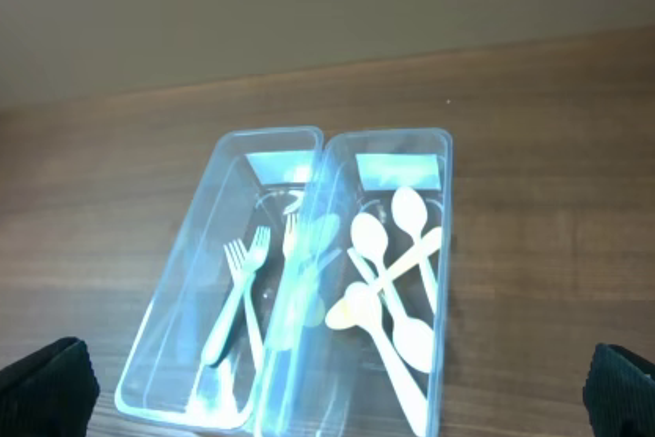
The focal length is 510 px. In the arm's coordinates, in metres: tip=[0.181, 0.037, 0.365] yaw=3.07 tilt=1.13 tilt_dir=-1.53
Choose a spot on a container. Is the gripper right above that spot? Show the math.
Container: at (332, 418)
Spot straight below the gripper: below the picture
Error right in the picture ≈ -0.104 m
Error up in the picture ≈ 0.093 m
Picture right, in the arm's axes = (cos(yaw), sin(yaw)) = (cos(3.07), sin(3.07)) = (-0.997, 0.072)
Picture up, in the arm's axes = (-sin(yaw), cos(yaw)) = (-0.072, -0.997)
Move = error right · picture right + error up · picture up = -0.104 · (-0.997, 0.072) + 0.093 · (-0.072, -0.997) = (0.097, -0.100) m
Goal = tip + move = (0.181, 0.037) + (0.097, -0.100) = (0.278, -0.063) m
Distance to move = √(0.097² + (-0.100)²) = 0.139 m
Lined up (within 0.02 m)? 0.139 ≥ 0.02, so no
